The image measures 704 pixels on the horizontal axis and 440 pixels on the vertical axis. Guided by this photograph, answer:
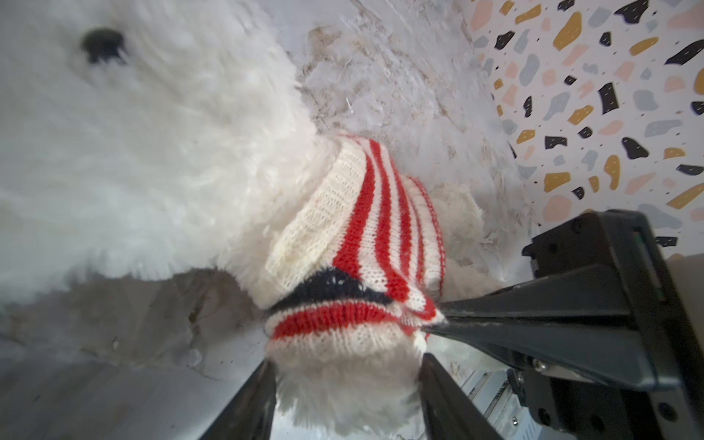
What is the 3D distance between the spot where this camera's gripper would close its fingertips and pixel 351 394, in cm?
1.1

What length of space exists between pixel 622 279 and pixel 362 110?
0.25 meters

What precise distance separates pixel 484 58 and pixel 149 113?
0.81m

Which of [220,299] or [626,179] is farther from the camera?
[626,179]

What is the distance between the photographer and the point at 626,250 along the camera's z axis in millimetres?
111

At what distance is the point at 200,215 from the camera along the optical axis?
8.3 centimetres

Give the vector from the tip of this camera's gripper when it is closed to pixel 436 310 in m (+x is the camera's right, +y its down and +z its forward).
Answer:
(0.042, -0.017, 0.021)

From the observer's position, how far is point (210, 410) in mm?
136

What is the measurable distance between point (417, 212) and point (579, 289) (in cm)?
7.8

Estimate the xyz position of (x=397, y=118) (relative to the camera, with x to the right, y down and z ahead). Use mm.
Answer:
(64, -135, 317)

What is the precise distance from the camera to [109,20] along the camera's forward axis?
0.06 m

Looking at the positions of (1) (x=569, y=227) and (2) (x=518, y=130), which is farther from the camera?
(2) (x=518, y=130)

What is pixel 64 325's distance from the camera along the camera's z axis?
112mm

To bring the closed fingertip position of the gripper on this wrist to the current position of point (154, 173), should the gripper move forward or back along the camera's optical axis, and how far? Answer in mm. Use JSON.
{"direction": "back", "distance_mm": 22}

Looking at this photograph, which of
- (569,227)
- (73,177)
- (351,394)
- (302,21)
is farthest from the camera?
(302,21)

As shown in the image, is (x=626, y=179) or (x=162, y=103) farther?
(x=626, y=179)

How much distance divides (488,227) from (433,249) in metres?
0.32

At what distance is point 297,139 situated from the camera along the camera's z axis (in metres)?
0.10

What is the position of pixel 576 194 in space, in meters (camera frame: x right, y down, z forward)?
(0.529, -0.080, 0.570)

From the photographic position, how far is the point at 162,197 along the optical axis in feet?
0.24

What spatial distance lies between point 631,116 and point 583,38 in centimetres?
18.1

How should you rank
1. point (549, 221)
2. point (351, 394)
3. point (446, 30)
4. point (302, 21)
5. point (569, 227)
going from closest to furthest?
point (351, 394), point (569, 227), point (302, 21), point (446, 30), point (549, 221)

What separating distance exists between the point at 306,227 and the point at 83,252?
0.06 m

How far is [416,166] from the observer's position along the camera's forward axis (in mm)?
316

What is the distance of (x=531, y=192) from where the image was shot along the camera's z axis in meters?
0.63

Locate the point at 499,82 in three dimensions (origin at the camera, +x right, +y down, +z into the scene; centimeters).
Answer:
(39.0, -35.6, 63.2)

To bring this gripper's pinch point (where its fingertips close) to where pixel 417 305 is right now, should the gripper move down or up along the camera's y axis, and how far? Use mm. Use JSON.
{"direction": "up", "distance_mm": 22}
